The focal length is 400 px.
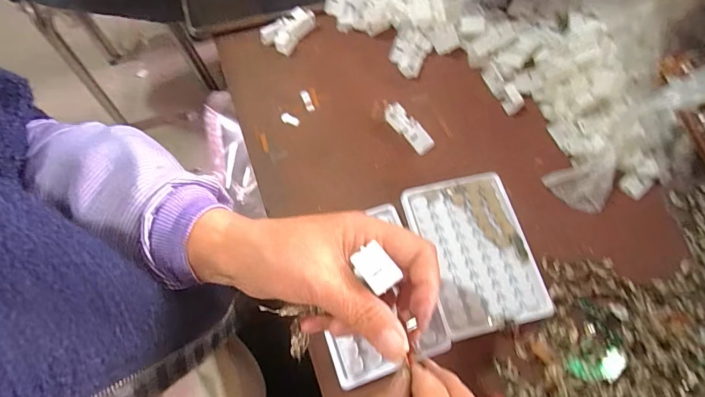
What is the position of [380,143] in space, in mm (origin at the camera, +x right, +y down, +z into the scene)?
(28, -55, 401)

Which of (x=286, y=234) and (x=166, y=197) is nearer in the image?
(x=286, y=234)

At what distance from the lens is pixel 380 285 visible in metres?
0.233

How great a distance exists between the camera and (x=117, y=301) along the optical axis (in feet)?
0.742

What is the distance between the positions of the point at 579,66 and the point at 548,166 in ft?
0.341

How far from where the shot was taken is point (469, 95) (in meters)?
0.433

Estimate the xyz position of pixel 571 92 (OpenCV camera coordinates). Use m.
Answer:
(0.221, -0.107, 0.401)

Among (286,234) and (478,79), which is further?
(478,79)

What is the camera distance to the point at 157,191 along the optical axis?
10.49 inches

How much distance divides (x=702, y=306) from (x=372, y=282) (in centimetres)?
30.3

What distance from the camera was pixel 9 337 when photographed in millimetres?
184

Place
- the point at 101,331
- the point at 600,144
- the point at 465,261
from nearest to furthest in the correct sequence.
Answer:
the point at 101,331
the point at 465,261
the point at 600,144

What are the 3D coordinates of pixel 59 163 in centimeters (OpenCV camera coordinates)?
(-20.2, -2.4, 27.5)

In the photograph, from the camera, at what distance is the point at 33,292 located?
19.4 centimetres

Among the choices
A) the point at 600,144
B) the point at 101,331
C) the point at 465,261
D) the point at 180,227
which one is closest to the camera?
the point at 101,331

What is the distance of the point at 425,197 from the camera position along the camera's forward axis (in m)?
0.363

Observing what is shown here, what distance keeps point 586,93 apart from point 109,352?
448 millimetres

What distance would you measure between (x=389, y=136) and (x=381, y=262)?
19.8cm

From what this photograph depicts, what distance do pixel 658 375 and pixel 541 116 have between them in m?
0.252

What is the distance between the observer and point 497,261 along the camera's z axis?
34.5 centimetres

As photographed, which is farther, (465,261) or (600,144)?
(600,144)

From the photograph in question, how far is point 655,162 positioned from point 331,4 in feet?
1.225

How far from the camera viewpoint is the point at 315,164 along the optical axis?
15.46 inches
